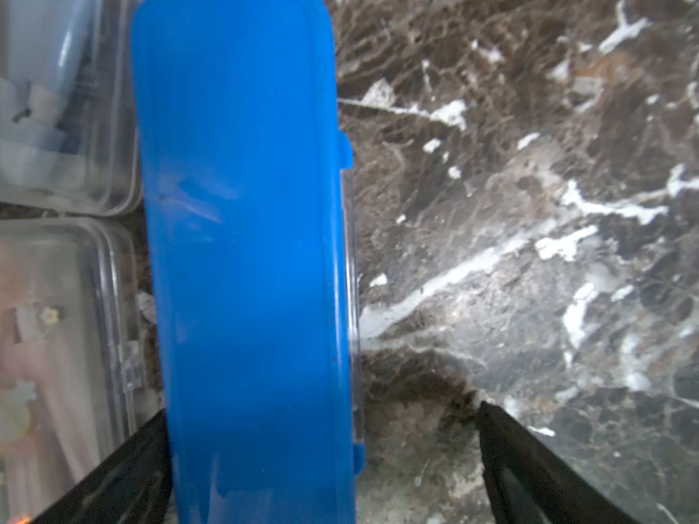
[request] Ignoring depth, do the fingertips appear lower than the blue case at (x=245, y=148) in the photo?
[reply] yes
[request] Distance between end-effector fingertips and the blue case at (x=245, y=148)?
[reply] around 3in
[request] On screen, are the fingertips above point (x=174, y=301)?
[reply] no
